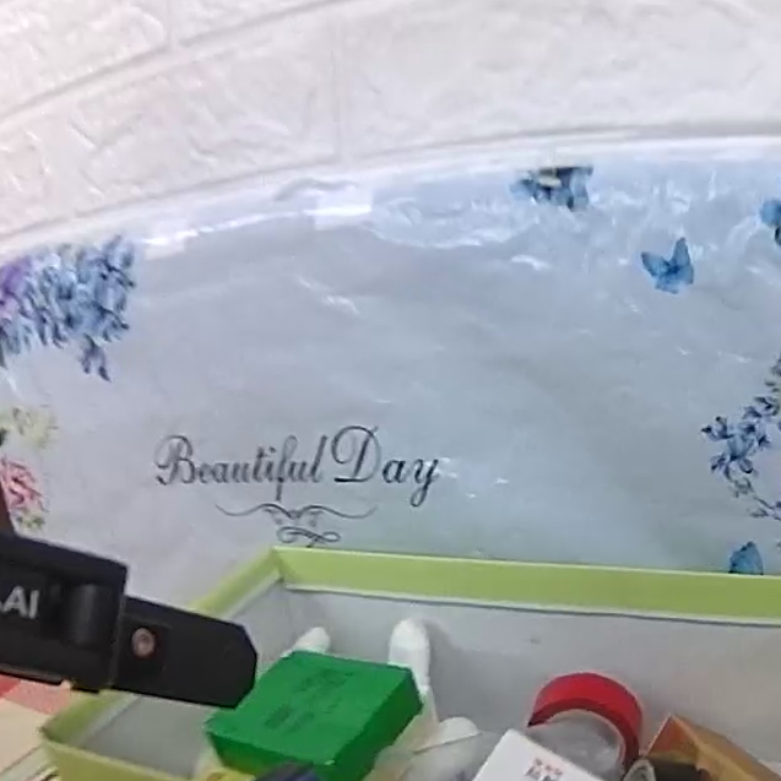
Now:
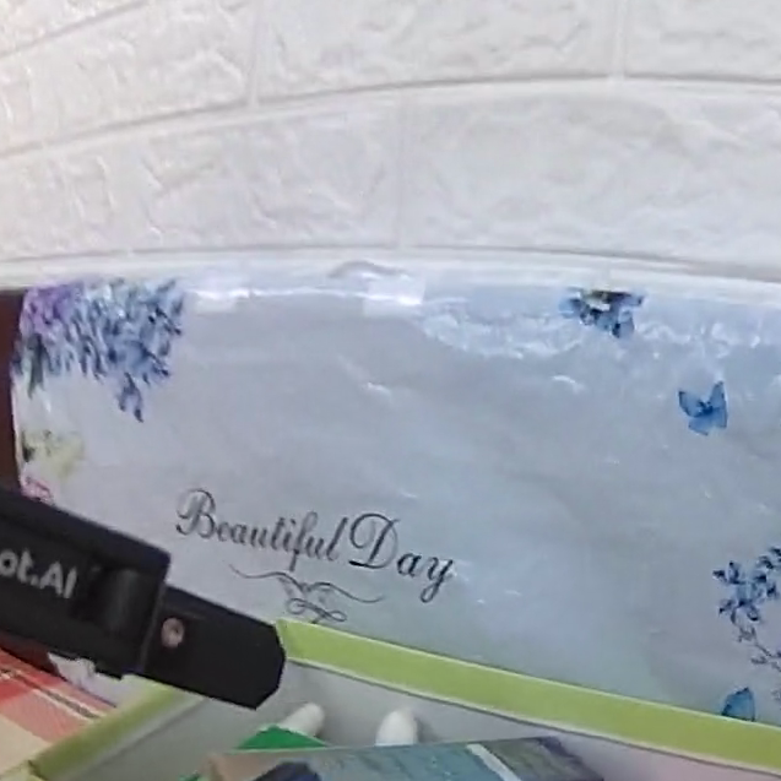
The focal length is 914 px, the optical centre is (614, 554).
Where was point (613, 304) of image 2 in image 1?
[564, 179]
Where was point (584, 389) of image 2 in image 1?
[546, 266]
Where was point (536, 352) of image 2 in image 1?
[493, 237]
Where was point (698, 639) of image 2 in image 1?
[695, 499]
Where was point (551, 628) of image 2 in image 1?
[546, 511]
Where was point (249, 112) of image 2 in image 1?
[173, 56]
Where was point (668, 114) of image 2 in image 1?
out of view
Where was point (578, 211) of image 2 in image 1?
[516, 95]
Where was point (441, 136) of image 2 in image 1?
[369, 45]
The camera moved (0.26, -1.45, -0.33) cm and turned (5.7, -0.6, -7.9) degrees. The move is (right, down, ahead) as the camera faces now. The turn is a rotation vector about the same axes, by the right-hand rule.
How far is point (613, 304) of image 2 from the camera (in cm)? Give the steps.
In image 1: (564, 179)
Lens distortion: too large to triangulate
Estimated depth ≈ 33.4 cm
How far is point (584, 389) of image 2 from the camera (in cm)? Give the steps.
In image 1: (546, 266)
Lens distortion: too large to triangulate
Estimated depth ≈ 34.2 cm
